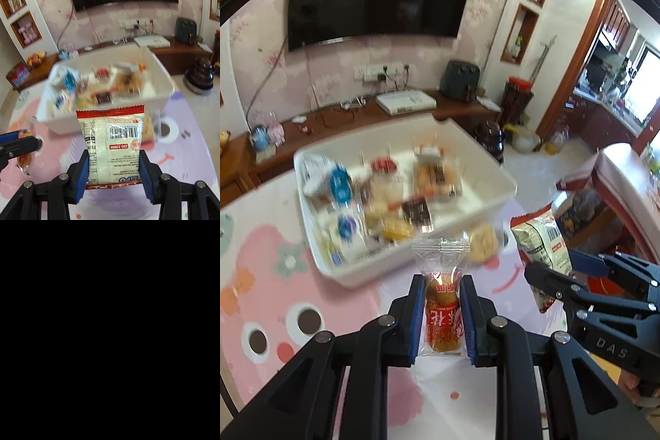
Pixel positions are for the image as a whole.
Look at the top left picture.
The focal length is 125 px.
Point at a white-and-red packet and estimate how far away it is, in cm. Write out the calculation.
Pixel: (113, 143)
Edges: (110, 112), (119, 183)
Span in pixels = √((119 - 110)² + (183 - 112)²) = 72 px
Real span ≈ 7.0 cm
Distance from the camera = focal length × real span / span in pixels = 125 × 7.0 / 72 = 12.2 cm
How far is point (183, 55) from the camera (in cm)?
99.5
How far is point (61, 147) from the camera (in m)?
0.297
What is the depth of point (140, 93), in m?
0.295
